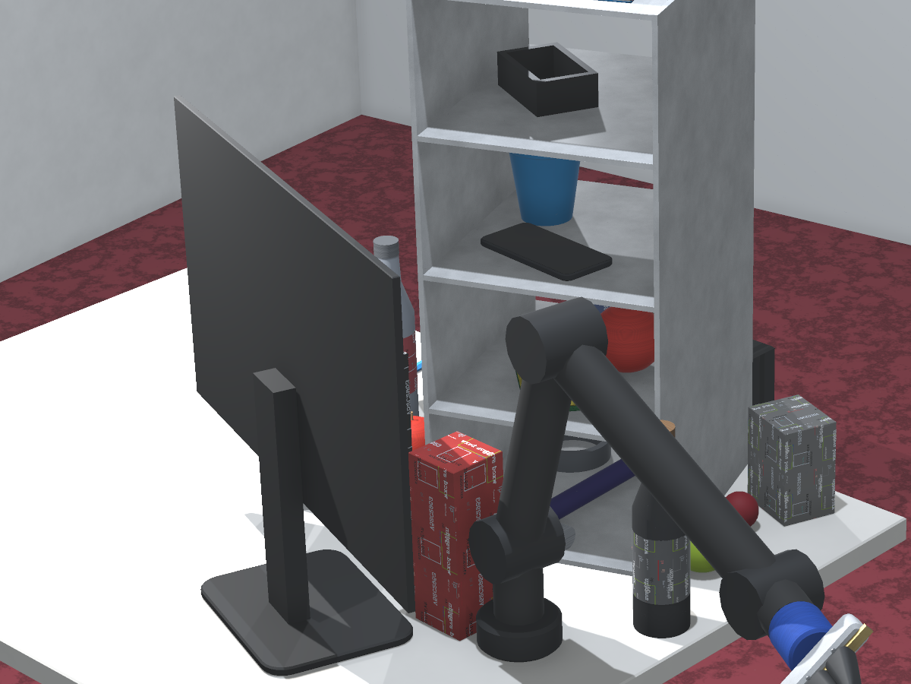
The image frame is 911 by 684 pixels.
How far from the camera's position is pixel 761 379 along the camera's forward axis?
15.613 ft

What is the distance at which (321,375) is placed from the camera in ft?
9.621

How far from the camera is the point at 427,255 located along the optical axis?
3155mm

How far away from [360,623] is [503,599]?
0.553 feet

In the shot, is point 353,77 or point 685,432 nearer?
point 685,432

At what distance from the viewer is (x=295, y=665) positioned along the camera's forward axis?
3.032m

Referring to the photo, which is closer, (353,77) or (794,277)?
(794,277)

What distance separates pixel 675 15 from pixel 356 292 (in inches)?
18.00

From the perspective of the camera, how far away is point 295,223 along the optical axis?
9.544 feet

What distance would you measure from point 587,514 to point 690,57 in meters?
0.571

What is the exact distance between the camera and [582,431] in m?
3.154

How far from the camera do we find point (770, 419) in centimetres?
327.4

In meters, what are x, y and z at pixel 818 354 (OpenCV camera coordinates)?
(0.717, 0.025, 5.838)

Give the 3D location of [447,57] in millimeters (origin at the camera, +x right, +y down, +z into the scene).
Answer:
(-8, -302, 3133)

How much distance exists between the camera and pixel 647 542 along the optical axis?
3034mm

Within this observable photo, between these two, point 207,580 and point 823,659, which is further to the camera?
point 207,580

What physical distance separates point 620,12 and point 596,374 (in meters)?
0.374

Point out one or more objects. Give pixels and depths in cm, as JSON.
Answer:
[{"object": "box", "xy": [443, 524], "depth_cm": 304.2}, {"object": "phone", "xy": [546, 251], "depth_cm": 317.7}]
